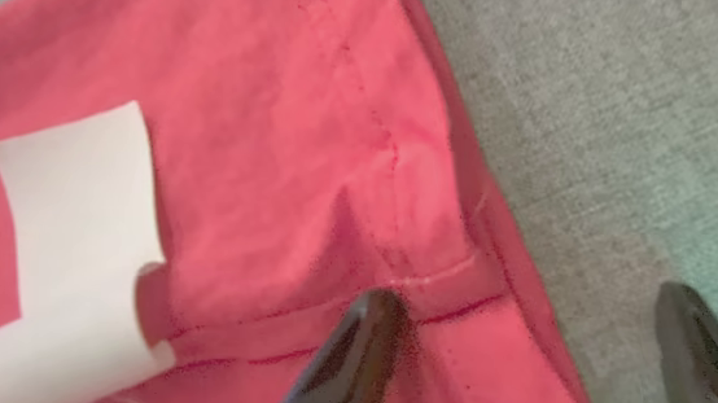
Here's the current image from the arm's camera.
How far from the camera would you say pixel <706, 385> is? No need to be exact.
72 millimeters.
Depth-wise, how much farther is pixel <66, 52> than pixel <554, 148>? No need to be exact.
36 millimeters.
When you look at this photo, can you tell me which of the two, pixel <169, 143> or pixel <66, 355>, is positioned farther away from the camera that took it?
Pixel <169, 143>.
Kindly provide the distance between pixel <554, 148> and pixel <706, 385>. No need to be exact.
49 millimeters.
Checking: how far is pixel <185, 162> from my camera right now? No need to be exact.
122 millimeters.
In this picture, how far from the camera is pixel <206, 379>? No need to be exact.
113 millimeters.
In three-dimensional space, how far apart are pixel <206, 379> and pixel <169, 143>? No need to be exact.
42 millimeters.
